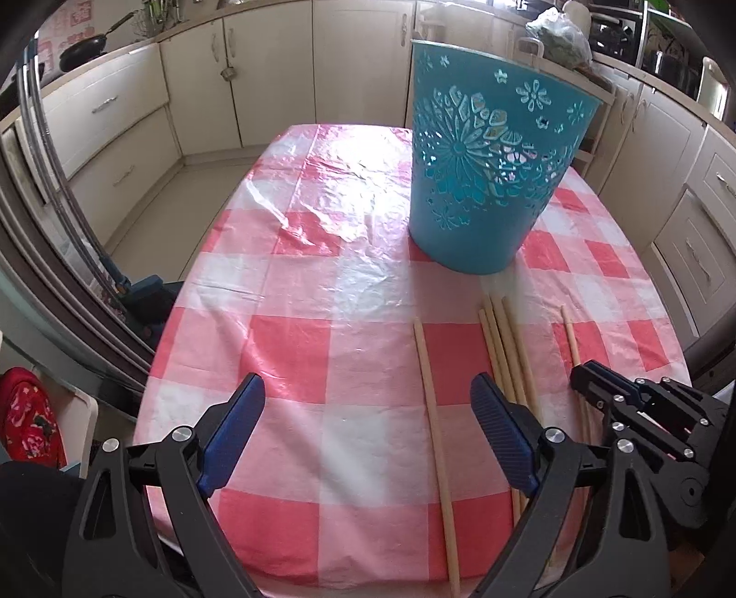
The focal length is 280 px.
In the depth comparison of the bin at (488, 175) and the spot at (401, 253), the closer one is the bin at (488, 175).
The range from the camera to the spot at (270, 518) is 0.106 meters.
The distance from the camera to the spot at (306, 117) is 0.992 meters.
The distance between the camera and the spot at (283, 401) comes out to 0.147 meters.
